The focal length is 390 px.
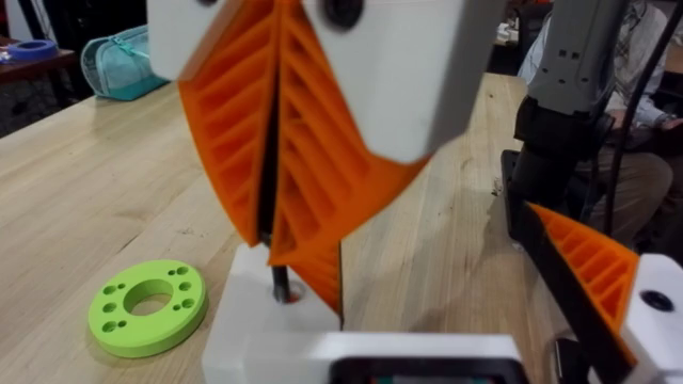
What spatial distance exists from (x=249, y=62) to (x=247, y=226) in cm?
5.3

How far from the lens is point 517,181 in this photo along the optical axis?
46.2 cm

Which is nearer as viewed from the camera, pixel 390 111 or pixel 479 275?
pixel 390 111

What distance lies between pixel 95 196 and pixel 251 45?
0.437m

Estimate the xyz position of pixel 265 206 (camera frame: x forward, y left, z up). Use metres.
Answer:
(0.131, 0.025, -0.004)

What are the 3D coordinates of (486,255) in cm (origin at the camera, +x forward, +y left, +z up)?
(41.2, -15.7, -6.3)

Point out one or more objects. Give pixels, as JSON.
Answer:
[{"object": "teal mesh basket", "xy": [122, 64]}, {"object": "green ring", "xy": [148, 307]}]

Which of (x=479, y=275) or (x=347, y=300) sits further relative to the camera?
(x=479, y=275)

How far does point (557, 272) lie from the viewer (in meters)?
0.190

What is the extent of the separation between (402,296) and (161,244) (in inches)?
9.80

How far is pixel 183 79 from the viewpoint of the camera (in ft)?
0.409

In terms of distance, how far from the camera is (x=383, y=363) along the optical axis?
9.5 cm

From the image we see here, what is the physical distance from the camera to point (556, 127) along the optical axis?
406mm

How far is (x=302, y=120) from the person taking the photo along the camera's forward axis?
11.2 cm

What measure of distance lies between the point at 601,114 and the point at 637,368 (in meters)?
0.327

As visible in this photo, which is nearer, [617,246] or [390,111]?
[390,111]

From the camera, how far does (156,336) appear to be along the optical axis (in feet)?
0.965

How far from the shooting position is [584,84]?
14.63 inches
